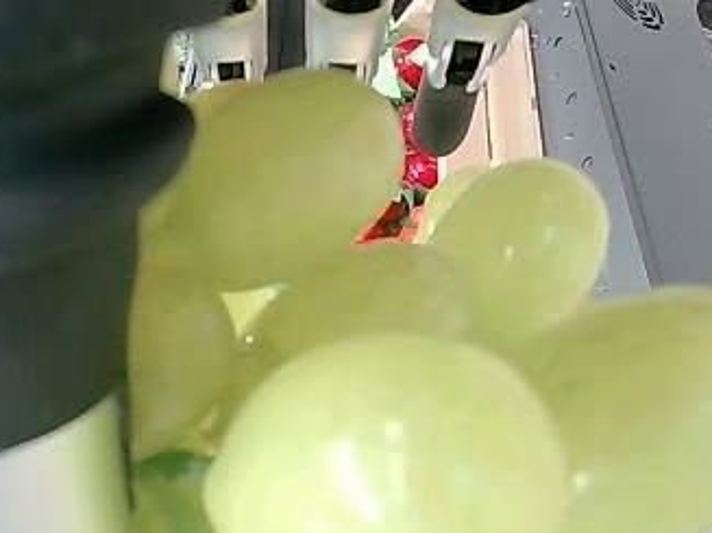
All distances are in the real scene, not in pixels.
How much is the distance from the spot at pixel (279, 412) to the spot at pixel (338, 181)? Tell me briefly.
Roughly 0.04m.

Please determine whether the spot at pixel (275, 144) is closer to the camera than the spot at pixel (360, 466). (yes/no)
no

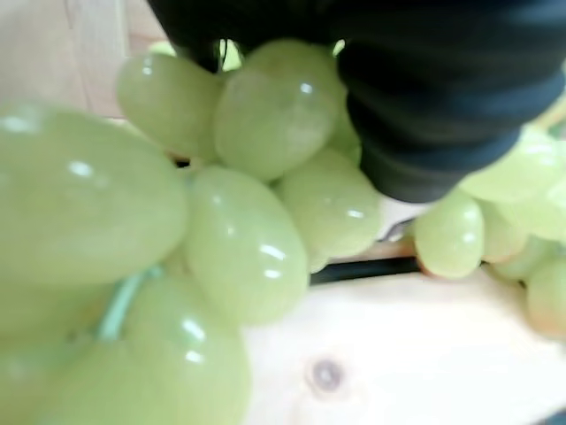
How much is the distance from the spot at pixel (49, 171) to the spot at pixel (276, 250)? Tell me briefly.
Roughly 0.04m.

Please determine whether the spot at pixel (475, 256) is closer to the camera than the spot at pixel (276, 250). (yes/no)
no

